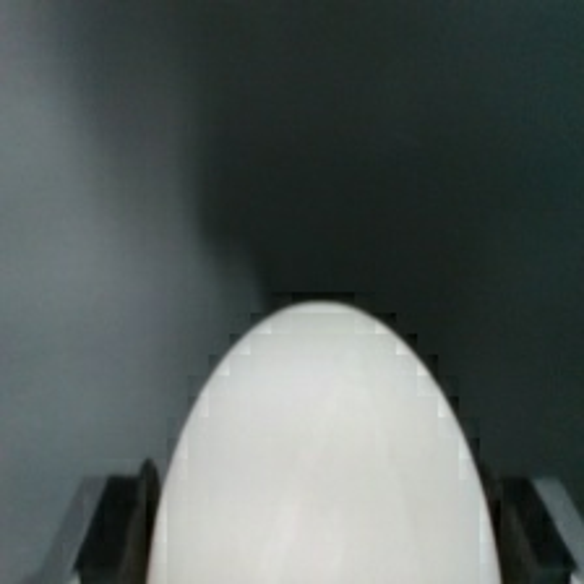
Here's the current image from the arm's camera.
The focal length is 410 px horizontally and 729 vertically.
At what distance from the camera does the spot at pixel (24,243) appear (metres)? The camera is 0.104 m from the spot at pixel (24,243).
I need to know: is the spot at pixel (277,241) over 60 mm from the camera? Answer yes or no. Yes.
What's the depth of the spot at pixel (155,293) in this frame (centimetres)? Estimated at 11.2 cm.
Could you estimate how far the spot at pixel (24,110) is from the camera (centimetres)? Estimated at 9.5 cm.
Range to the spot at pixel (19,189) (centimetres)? About 10.0 cm from the camera.
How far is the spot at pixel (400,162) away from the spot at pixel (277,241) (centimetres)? 3.4 cm
